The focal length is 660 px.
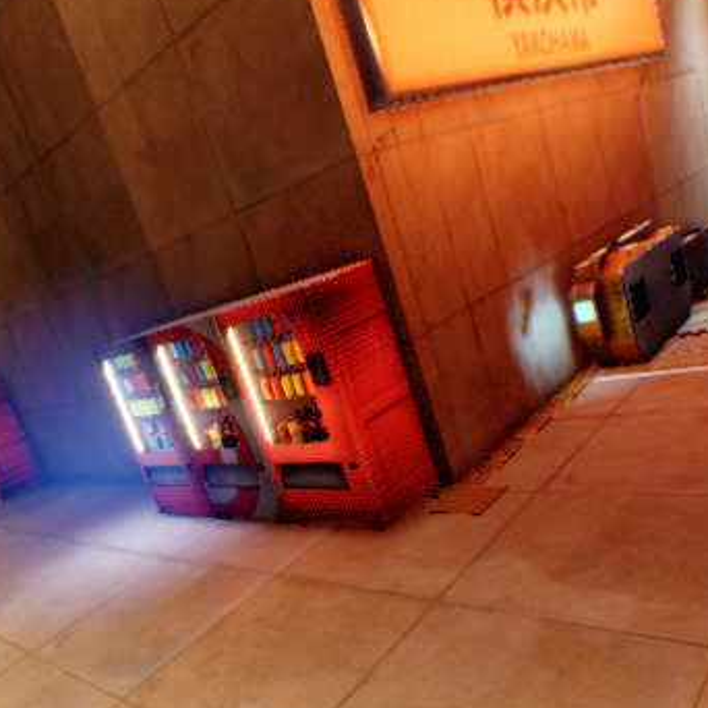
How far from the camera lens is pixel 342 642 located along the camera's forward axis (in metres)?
3.90

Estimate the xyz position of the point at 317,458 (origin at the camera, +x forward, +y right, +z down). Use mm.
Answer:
(5447, -319, 890)

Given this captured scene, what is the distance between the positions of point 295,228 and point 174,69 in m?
1.85

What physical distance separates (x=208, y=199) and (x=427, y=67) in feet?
7.34

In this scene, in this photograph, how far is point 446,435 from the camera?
18.9ft

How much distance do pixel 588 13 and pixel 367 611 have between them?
7.45 meters

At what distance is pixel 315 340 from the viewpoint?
5024mm

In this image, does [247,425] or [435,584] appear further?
[247,425]

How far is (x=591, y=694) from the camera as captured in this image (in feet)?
9.84

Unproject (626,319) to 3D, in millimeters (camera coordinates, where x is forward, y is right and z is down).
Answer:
(7244, 2720, -289)

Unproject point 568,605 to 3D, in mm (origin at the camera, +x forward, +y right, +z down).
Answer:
(3689, 1167, 1407)

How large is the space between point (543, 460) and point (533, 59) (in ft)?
13.6

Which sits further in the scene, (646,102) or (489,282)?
(646,102)

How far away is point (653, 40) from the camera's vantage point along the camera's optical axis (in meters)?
10.1

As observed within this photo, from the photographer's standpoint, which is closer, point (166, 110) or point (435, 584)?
point (435, 584)

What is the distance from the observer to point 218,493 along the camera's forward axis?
6.53 meters

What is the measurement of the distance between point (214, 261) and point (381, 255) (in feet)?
6.68

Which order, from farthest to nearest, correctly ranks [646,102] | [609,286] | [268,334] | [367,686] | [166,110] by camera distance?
1. [646,102]
2. [609,286]
3. [166,110]
4. [268,334]
5. [367,686]

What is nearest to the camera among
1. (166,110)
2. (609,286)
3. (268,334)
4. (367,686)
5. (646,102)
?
(367,686)

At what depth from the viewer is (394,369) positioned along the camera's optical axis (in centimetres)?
562

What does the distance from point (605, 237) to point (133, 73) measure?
5.76 meters

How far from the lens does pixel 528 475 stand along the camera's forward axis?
5521 mm

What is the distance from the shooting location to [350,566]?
4839 millimetres
